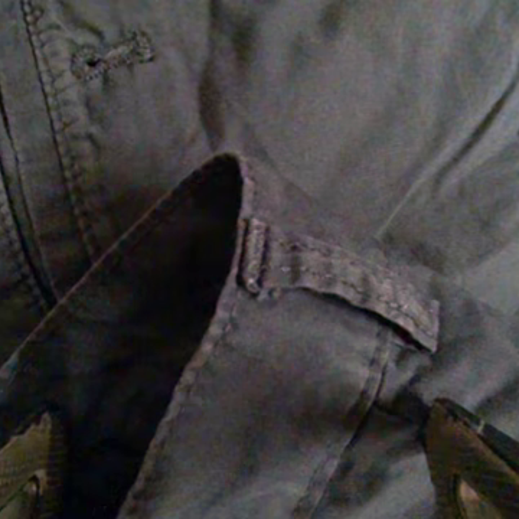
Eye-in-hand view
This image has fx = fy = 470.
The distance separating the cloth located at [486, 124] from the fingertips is 12.7 centimeters.
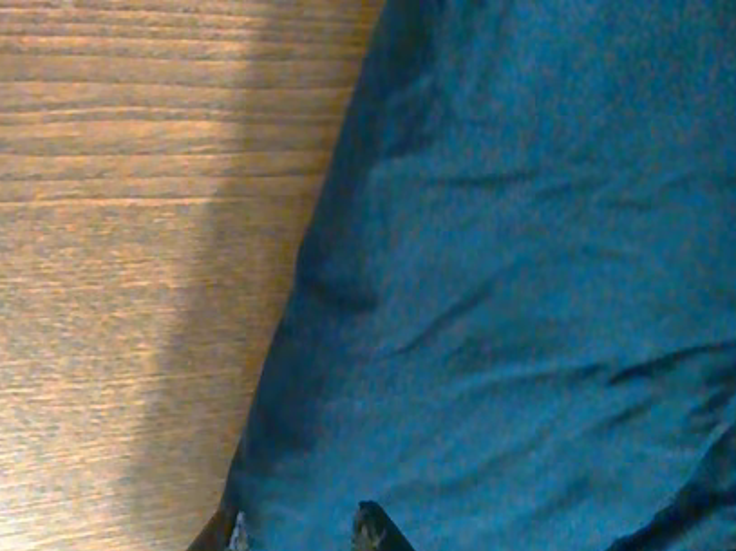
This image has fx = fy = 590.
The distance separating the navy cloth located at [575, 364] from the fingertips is 14.1 centimeters.
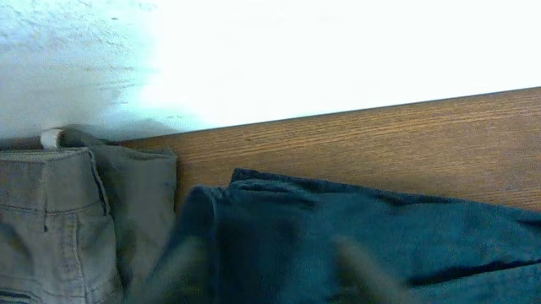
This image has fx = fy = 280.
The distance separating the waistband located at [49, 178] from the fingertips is 18.5 centimeters.
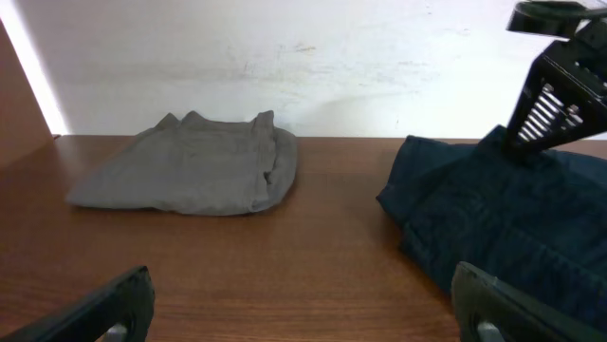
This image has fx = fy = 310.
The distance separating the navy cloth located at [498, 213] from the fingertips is 26.1 centimeters.
